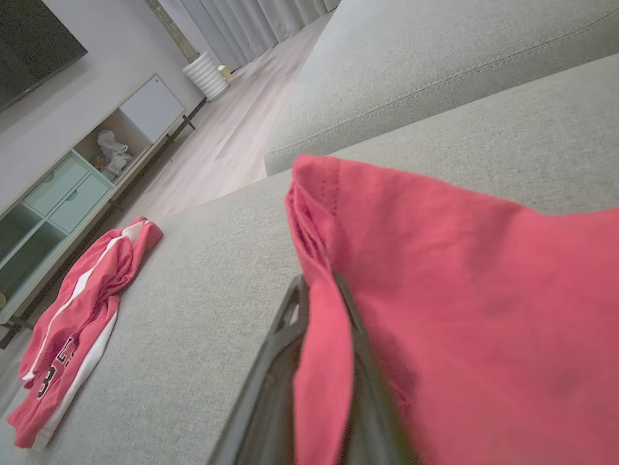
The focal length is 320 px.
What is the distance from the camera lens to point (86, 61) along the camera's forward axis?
2.499 meters

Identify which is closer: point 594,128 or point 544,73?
point 594,128

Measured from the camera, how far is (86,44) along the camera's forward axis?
251.9cm

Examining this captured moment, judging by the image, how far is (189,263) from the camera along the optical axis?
33.2 cm

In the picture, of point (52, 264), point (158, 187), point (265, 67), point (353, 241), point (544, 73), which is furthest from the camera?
point (265, 67)

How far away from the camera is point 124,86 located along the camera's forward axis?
8.966 ft

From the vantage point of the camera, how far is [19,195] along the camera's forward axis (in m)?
1.697

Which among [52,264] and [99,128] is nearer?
[52,264]

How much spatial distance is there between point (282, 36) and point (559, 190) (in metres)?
3.914

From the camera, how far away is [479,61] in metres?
0.391

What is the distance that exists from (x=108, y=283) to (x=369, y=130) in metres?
0.394

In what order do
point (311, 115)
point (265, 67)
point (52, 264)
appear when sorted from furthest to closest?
1. point (265, 67)
2. point (52, 264)
3. point (311, 115)

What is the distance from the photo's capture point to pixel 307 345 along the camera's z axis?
0.075m

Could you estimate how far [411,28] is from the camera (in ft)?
1.639

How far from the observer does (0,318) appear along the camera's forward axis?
63.50 inches

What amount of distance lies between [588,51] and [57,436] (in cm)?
65.1

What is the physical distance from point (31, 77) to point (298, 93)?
2438 mm

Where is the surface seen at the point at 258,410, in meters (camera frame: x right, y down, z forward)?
(-0.010, 0.034, 0.058)

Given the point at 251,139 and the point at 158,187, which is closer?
the point at 251,139

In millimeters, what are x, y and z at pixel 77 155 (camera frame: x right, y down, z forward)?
(-1433, -472, 1997)

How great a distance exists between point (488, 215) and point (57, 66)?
3011 mm

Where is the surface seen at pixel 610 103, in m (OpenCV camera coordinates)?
(0.182, -0.079, 0.188)

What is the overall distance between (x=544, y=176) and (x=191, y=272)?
0.958ft
